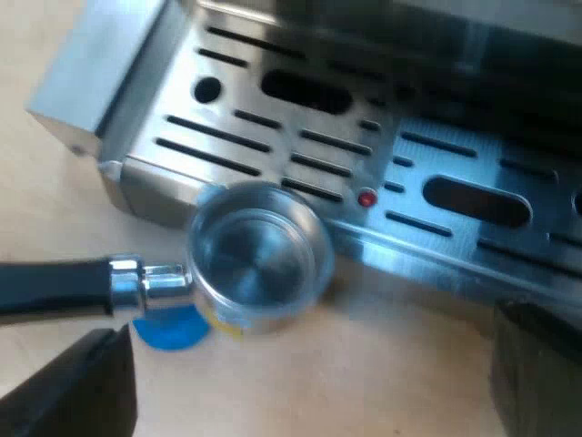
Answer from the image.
range to the blue tamper near x=168, y=330 - 33 centimeters
lens-to-pixel x=326, y=187 distance - 31 centimeters
est. distance pixel x=466, y=394 to pixel x=204, y=109 - 22 centimeters
pixel x=45, y=78 range from camera - 35 centimeters
pixel x=204, y=109 distance from viewpoint - 33 centimeters
estimated depth of pixel x=354, y=25 - 32 centimeters
